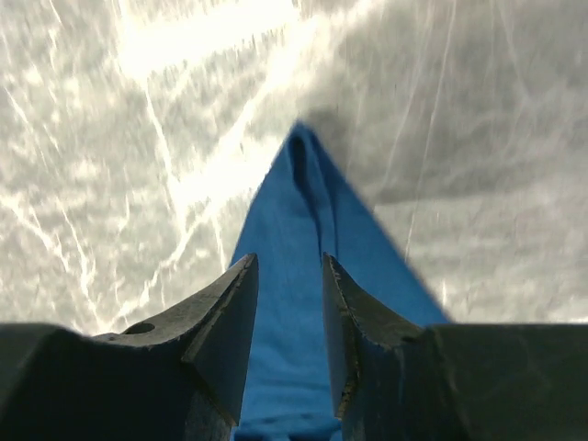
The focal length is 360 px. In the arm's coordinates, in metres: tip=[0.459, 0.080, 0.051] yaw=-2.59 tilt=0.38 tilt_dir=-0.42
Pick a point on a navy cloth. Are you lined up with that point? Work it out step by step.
Navy cloth: at (307, 215)
Going straight down, the gripper lands at: (306, 221)
Gap right in the picture ≈ 0.000 m
Gap up in the picture ≈ 0.004 m
Picture right, in the arm's axes = (cos(yaw), sin(yaw)) = (cos(-2.59), sin(-2.59)) = (-0.852, -0.524)
Picture up, in the arm's axes = (-sin(yaw), cos(yaw)) = (0.524, -0.852)
Move = gap right · picture right + gap up · picture up = 0.000 · (-0.852, -0.524) + 0.004 · (0.524, -0.852) = (0.002, -0.003) m
Target = tip + move = (0.459, 0.080) + (0.002, -0.003) = (0.461, 0.077) m
Distance to move = √(0.002² + (-0.003)²) = 0.004 m
Lined up (within 0.02 m)? 0.004 < 0.02, so yes
